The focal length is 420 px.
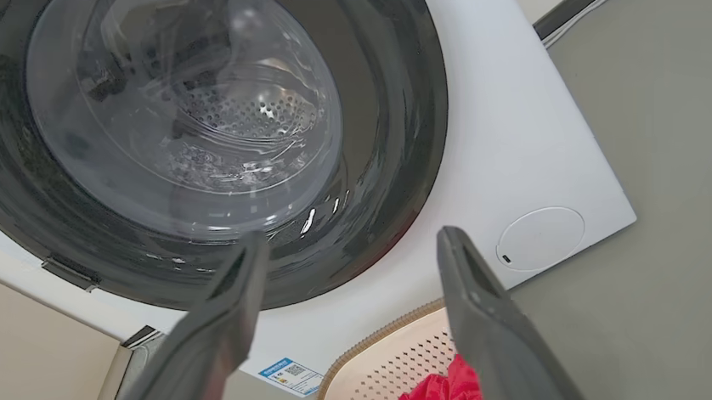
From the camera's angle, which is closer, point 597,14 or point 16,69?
point 16,69

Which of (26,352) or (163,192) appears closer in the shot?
(163,192)

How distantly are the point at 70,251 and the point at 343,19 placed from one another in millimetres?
401

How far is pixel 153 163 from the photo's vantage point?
466 mm

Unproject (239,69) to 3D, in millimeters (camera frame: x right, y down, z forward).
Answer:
(-117, -131, 409)

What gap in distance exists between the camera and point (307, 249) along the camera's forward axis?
49.7cm

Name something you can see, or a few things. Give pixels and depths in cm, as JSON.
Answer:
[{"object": "basket", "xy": [390, 365], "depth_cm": 56.5}]

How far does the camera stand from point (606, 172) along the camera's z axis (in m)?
0.466

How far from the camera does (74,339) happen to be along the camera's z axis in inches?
48.12

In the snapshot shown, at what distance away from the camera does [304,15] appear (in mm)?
331

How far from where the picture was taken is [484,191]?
0.474 meters

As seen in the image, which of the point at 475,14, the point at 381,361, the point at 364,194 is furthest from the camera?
the point at 381,361

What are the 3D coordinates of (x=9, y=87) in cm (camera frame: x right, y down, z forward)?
(-32.1, -10.3, 36.4)

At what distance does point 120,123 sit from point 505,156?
1.352 ft

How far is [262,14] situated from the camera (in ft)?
1.194

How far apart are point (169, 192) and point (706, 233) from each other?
2.046 ft

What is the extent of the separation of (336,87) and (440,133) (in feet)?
0.358

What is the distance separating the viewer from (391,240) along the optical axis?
1.596 ft
